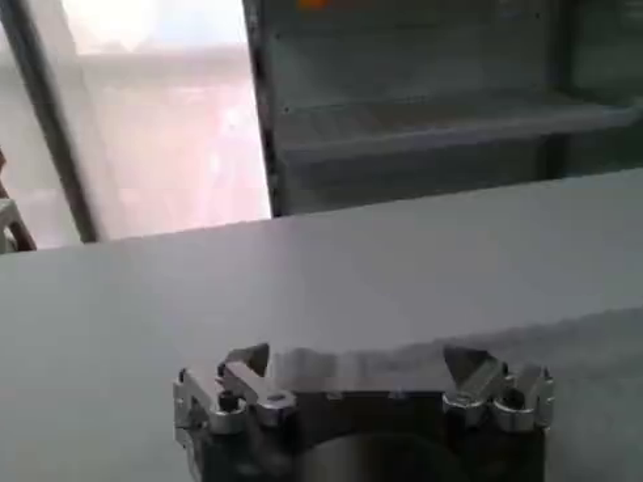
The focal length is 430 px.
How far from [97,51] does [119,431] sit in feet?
4.716

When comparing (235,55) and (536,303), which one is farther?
(235,55)

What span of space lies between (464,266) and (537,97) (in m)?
1.110

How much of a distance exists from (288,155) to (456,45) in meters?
0.687

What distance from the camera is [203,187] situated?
1.542m

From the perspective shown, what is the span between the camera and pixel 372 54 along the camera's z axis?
4.094ft

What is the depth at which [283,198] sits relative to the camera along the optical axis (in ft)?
4.456

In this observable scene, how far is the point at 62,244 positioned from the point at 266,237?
4.898ft

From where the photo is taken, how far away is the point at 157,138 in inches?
57.56

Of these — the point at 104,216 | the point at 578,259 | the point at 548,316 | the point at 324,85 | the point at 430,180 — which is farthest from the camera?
the point at 104,216

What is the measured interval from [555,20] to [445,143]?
26.05 inches

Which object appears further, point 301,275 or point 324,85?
point 324,85

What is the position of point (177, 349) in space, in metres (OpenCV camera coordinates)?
(-0.094, 0.071, 0.284)

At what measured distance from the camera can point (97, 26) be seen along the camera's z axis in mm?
1318

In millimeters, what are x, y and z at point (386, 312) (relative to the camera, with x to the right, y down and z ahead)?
(46, 50, 300)

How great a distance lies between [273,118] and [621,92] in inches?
36.72

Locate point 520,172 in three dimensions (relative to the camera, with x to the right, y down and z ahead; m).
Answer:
(0.670, -0.232, 1.437)

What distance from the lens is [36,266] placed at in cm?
40.6

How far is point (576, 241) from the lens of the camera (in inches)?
14.42

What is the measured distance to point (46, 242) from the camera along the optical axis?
1.604 m

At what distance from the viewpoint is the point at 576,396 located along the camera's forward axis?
220mm

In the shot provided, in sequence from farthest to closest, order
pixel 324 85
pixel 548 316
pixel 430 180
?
pixel 430 180 > pixel 324 85 > pixel 548 316

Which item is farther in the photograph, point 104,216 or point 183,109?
point 104,216
